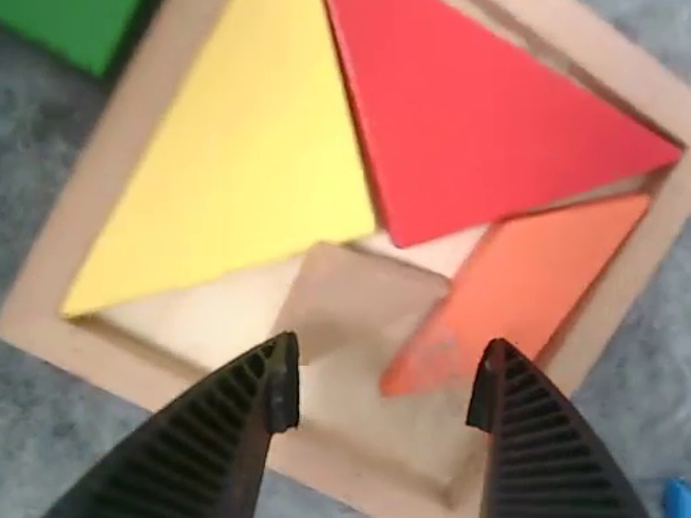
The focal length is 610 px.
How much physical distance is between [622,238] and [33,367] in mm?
137

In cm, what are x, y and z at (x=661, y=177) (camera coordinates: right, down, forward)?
(7.3, -1.9, 14.2)

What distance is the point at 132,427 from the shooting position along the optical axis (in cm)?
14.4

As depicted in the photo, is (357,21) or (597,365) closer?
(357,21)

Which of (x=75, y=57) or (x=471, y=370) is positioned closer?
(x=75, y=57)

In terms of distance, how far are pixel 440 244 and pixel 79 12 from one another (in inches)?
3.47

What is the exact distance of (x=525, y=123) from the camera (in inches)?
5.20

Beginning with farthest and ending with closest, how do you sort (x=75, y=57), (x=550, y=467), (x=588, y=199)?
1. (x=588, y=199)
2. (x=75, y=57)
3. (x=550, y=467)

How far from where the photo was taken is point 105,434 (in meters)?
0.143

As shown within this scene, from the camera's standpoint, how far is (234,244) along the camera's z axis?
0.128m

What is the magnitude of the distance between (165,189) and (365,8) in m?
0.054

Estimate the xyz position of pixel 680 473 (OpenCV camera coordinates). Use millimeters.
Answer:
(90, 58, 166)

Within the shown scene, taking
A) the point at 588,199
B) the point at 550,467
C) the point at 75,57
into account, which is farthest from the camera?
the point at 588,199

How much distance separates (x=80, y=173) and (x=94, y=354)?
3.8 centimetres

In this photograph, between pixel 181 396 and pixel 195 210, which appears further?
pixel 195 210

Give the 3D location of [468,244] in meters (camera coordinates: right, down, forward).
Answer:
(0.029, -0.004, 0.144)

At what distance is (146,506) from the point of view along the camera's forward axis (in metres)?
0.082

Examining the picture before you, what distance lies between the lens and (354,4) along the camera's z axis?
0.123 m

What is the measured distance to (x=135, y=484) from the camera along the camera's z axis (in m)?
0.086

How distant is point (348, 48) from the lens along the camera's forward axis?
124 millimetres

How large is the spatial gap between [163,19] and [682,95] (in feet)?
0.366

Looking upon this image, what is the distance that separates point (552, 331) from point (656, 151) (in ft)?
0.152

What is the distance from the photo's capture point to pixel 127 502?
0.082 meters
